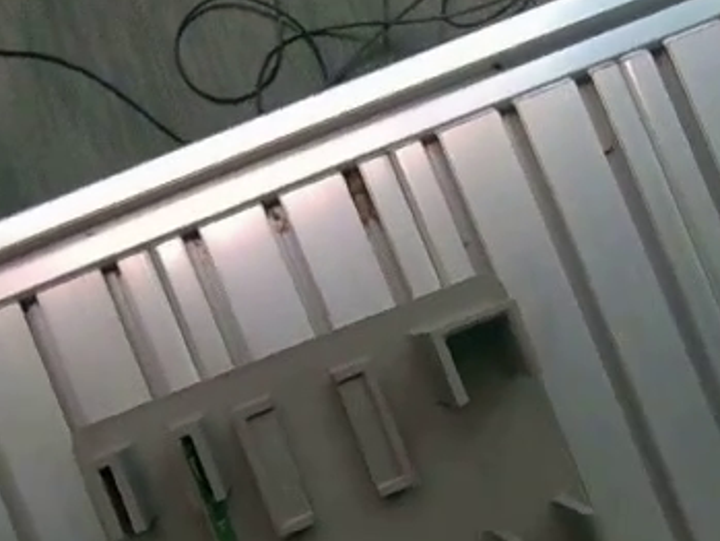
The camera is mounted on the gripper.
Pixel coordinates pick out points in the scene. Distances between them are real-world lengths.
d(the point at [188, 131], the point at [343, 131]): 86.7 cm
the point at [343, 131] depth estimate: 39.2 cm
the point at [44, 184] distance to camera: 118.3 cm
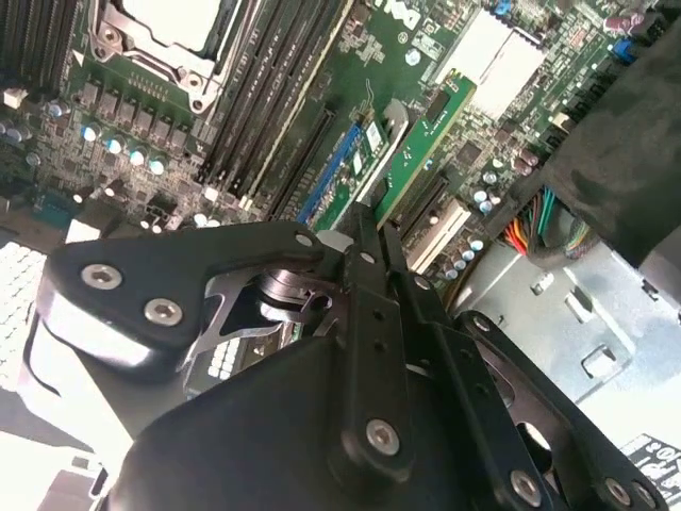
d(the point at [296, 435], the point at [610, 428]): 16.4 cm
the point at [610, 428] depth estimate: 17.1 cm
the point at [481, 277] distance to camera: 28.8 cm
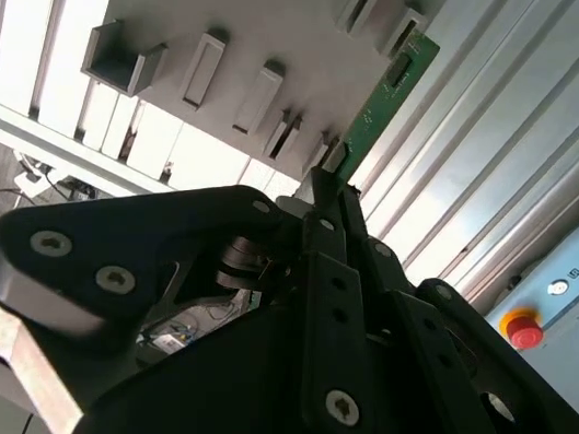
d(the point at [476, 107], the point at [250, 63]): 18.0 cm
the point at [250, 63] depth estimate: 32.8 cm
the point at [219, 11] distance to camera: 31.1 cm
